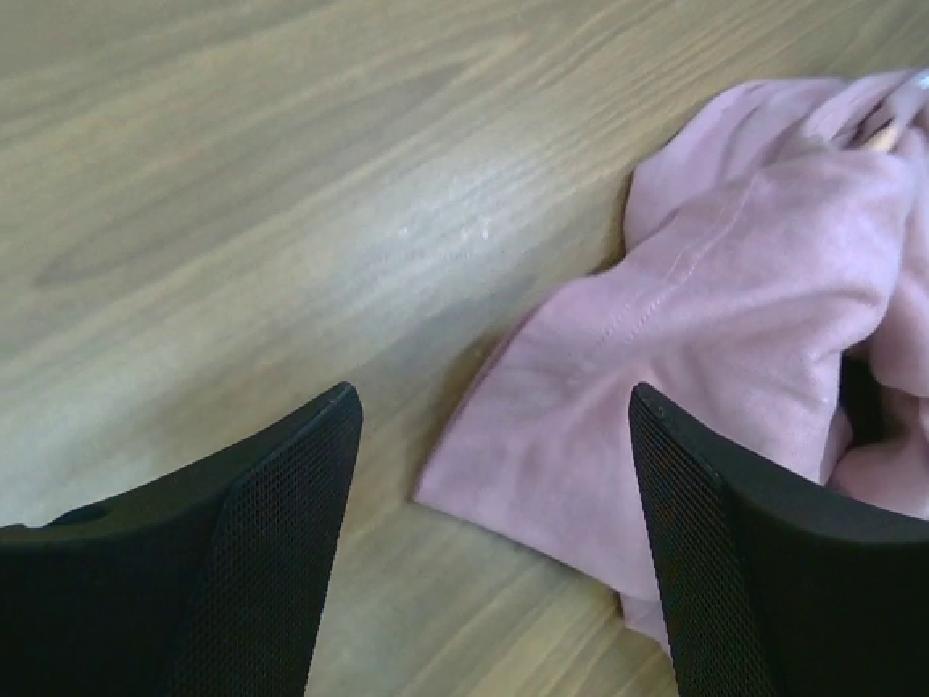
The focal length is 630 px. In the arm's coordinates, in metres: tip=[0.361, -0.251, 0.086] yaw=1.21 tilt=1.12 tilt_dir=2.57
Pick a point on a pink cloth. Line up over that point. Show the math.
Pink cloth: at (791, 250)
Where the gripper would land: (419, 412)
Error right in the picture: about 0.083 m
Error up in the picture: about 0.042 m
Picture right, in the arm's axes = (cos(yaw), sin(yaw)) = (cos(1.21), sin(1.21)) = (0.353, 0.936)
Picture up, in the arm's axes = (-sin(yaw), cos(yaw)) = (-0.936, 0.353)
Move = error right * picture right + error up * picture up = 0.083 * (0.353, 0.936) + 0.042 * (-0.936, 0.353) = (-0.010, 0.093) m
Goal = tip + move = (0.361, -0.251) + (-0.010, 0.093) = (0.351, -0.158) m
Length of the move = sqrt((-0.010)^2 + 0.093^2) = 0.094 m
Lined up to begin with (within 0.02 m)? 0.094 >= 0.02, so no
